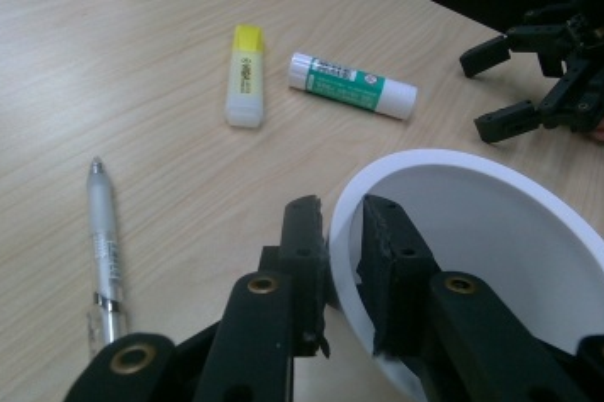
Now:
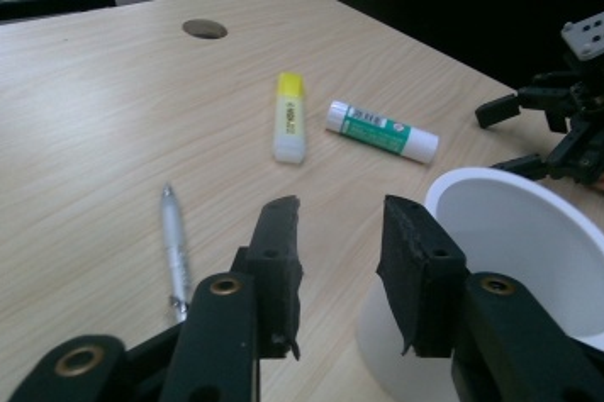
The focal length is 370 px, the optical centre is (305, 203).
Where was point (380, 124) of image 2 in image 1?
[350, 77]
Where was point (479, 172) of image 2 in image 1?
moved
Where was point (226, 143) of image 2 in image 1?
[172, 108]
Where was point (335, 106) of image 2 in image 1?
[297, 59]
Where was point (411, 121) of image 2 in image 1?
[387, 73]
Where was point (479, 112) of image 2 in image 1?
[463, 59]
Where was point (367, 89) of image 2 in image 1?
[338, 40]
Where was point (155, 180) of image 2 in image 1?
[85, 156]
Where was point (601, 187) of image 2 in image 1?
[599, 137]
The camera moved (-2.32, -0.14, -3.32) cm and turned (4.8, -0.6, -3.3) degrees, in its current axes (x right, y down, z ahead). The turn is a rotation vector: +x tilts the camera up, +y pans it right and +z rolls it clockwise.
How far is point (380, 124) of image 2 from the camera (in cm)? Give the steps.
Match in image 1: (350, 77)
Lens distortion: small
Corrected for the turn = (350, 77) rotated by (-4.8, 0.6, 3.3) degrees = (359, 113)
Disparity in x = 359 - 380 = -21 px
Pixels from centre = 359 - 305 = 54 px
Depth = (focal length · move right - pixels from centre · move ahead) / disparity = (370 · (-2.32) - 54 · (-3.32)) / (-21) = (-858.4 - (-179.28)) / (-21) = -679.12 / (-21) = 32.3 cm
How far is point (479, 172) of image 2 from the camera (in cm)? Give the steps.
Match in image 1: it moved, so can't triangulate
Depth by eye ≈ 17.2 cm
